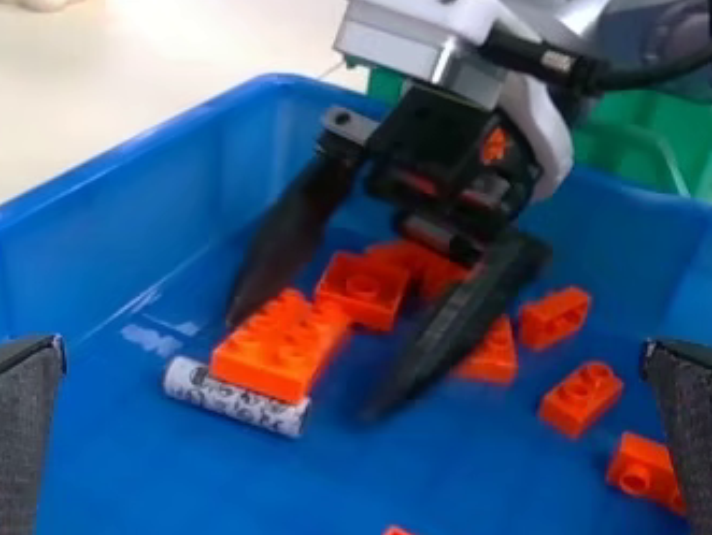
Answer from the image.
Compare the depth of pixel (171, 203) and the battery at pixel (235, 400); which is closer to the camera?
the battery at pixel (235, 400)
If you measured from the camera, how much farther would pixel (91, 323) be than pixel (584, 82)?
0.051 meters
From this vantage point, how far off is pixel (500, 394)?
0.295 meters
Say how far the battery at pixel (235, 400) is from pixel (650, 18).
0.182 meters
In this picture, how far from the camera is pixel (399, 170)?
0.281 meters
